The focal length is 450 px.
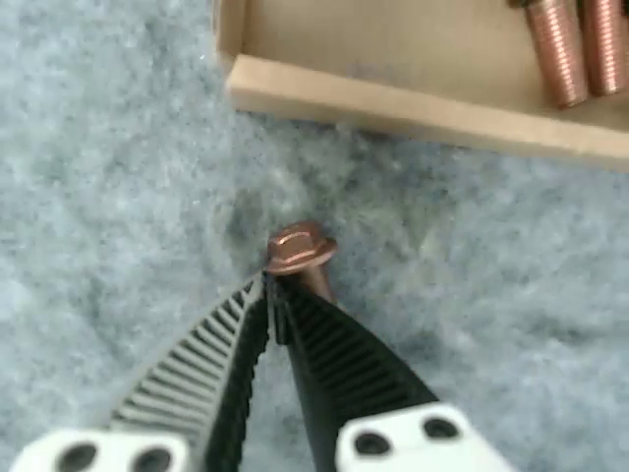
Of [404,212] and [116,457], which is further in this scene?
[404,212]

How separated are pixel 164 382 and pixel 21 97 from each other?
0.08 m

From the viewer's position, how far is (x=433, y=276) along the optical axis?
0.452 feet

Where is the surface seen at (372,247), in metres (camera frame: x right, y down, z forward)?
(0.020, 0.004, 0.134)

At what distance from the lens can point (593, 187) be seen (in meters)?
0.14

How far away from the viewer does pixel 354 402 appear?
0.08 m

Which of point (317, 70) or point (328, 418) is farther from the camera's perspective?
point (317, 70)

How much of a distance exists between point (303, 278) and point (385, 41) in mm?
69

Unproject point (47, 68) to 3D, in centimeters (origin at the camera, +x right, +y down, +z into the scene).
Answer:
(-6.6, -4.2, 11.4)

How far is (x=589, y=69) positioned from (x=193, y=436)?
0.453 feet

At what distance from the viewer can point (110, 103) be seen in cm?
11.8

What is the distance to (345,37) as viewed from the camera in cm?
12.2

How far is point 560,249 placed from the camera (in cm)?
14.1

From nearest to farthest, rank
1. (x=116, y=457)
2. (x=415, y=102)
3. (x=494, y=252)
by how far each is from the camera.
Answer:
(x=116, y=457)
(x=415, y=102)
(x=494, y=252)

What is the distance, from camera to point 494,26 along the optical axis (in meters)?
0.13

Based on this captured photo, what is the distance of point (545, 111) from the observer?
0.429ft

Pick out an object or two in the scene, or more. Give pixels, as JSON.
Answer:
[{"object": "brown cardboard box", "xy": [413, 103]}]

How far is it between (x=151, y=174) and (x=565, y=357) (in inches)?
5.59
